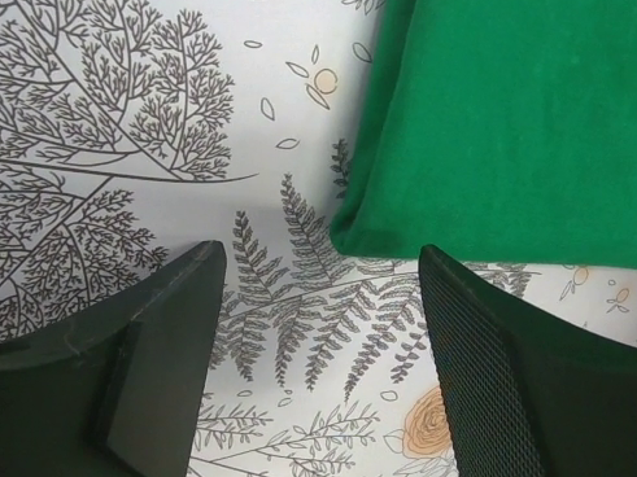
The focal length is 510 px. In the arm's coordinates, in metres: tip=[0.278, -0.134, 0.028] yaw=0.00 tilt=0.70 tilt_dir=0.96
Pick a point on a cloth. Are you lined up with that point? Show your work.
Cloth: at (555, 117)
Going straight down, the gripper lands at: (297, 236)
Gap right in the image ≈ 0.085 m
Gap up in the image ≈ 0.035 m
Image right, in the arm's axes = (cos(yaw), sin(yaw)) = (cos(0.00), sin(0.00)) = (1.000, 0.000)
Image up, in the arm's axes = (-sin(yaw), cos(yaw)) = (0.000, 1.000)
Move = gap right · image right + gap up · image up = 0.085 · (1.000, 0.000) + 0.035 · (0.000, 1.000) = (0.085, 0.035) m
Target = tip + move = (0.278, -0.134) + (0.085, 0.035) = (0.363, -0.099) m
Length of the move = √(0.085² + 0.035²) = 0.092 m
Lined up (within 0.02 m)? 0.092 ≥ 0.02, so no
